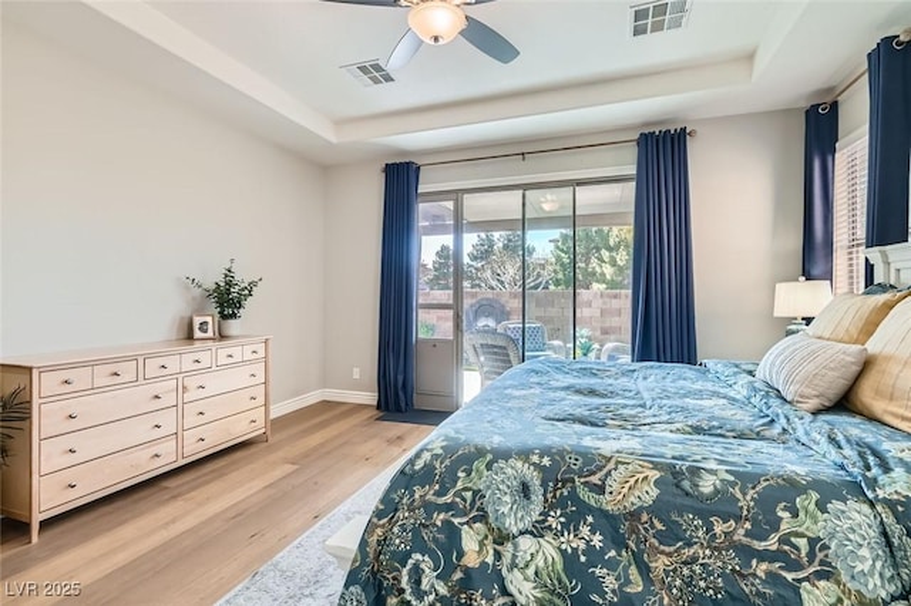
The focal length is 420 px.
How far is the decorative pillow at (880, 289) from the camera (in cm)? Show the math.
Opposite edges: (862, 293), (896, 287)
Physical size ≈ 16.4 cm
Size in pixels = √((896 - 862)² + (293 - 287)²) = 35 px
Distance from the camera = focal length × physical size / size in pixels = 420 × 16.4 / 35 = 196.8 cm
